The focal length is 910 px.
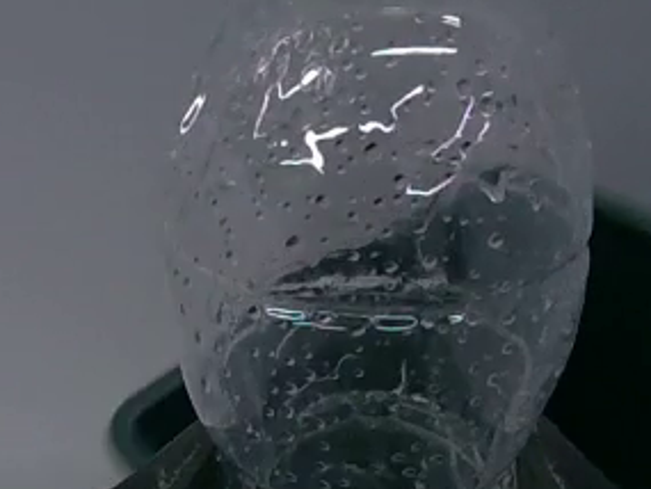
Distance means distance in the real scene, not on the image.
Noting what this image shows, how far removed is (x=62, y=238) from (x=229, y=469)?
525 millimetres

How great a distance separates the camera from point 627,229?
0.48m

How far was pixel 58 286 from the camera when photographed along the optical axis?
0.65 metres

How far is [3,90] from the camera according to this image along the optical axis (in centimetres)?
55.5

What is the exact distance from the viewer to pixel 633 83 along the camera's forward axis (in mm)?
543

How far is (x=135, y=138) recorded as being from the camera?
0.57 metres

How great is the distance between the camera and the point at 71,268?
642 millimetres

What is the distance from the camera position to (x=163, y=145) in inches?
22.76

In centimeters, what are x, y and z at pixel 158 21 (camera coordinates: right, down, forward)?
(-9.2, -12.4, 52.6)

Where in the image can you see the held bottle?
(380,282)

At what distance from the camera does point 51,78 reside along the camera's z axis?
55.0 cm

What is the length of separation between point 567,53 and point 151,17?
0.24m

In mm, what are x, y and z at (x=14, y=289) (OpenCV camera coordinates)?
(-217, 32, 652)
